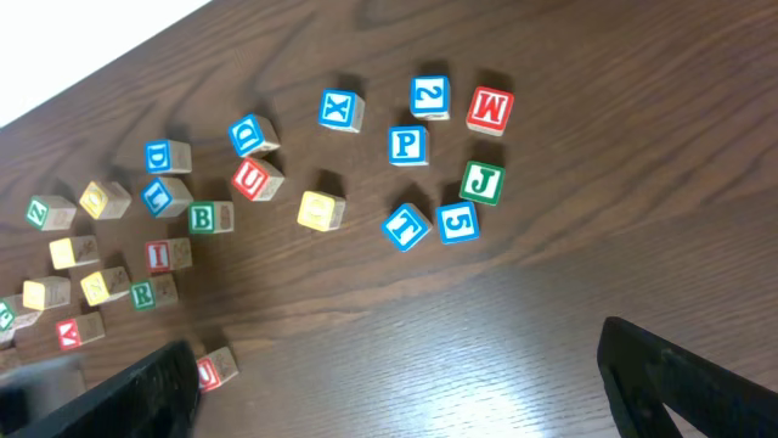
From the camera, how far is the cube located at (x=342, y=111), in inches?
13.4 in

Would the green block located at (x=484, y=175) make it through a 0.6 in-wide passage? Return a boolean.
false

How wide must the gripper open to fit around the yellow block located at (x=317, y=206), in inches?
1.2 in

